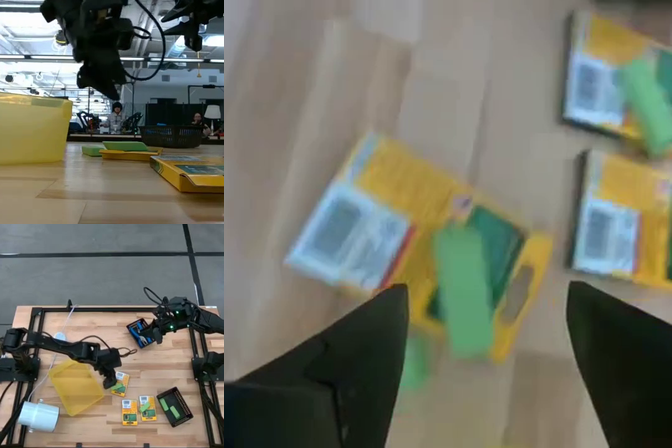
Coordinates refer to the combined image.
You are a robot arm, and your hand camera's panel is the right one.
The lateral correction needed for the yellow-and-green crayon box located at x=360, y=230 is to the left.
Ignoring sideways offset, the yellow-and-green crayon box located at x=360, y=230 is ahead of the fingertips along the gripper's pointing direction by 3.0 in.
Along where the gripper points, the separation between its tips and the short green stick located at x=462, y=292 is 2.8 in.
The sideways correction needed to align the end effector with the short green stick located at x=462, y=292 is 0.3 in left.
